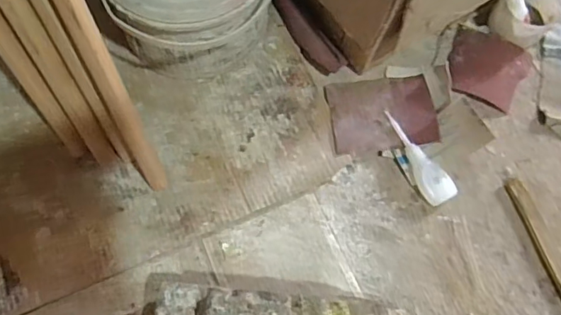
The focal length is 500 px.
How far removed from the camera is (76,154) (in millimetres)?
522

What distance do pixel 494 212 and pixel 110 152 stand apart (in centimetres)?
41.0

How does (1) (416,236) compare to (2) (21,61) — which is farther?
(1) (416,236)

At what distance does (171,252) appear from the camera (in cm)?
51.8

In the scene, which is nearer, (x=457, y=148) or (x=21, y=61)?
(x=21, y=61)

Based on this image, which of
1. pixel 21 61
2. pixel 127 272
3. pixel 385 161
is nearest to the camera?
pixel 21 61

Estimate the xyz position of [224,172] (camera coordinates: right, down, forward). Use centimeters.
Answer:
(-6.3, 1.5, 53.7)

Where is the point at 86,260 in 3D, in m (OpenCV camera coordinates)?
(-0.204, 0.106, 0.510)

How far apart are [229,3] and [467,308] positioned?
377 millimetres

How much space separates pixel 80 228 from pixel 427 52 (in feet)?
1.46

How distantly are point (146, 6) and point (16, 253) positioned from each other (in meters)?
0.29

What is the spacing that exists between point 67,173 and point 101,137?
63mm

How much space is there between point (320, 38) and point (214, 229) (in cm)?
24.8

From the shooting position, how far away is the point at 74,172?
1.711ft

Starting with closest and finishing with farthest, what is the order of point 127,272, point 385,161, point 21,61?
point 21,61
point 127,272
point 385,161

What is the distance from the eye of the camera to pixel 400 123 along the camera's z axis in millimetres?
561

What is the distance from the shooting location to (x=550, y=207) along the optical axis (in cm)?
55.7

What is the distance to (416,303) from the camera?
525 mm

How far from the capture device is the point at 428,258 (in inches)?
21.14

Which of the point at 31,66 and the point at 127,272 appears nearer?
the point at 31,66

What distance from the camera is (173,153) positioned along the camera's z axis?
0.54 m

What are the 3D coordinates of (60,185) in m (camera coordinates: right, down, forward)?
(-0.238, 0.030, 0.518)

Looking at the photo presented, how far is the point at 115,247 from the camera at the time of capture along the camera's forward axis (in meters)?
0.52
